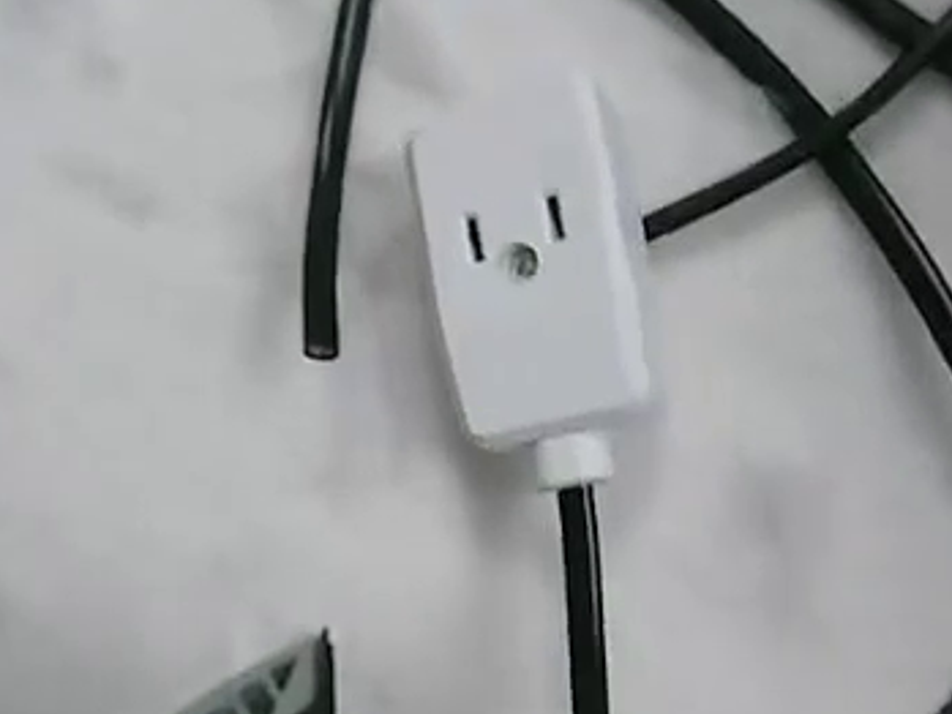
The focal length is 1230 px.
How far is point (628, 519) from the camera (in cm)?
19.6
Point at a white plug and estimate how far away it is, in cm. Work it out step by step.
Position in the image: (530, 216)
Edges: (509, 95), (579, 484)
Span in pixels = √((579 - 509)² + (484 - 95)²) = 395 px
Physical span ≈ 5.7 cm
Distance from the camera = focal length · physical span / span in pixels = 1230 · 5.7 / 395 = 17.7 cm
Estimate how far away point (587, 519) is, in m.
0.181
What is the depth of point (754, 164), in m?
0.185
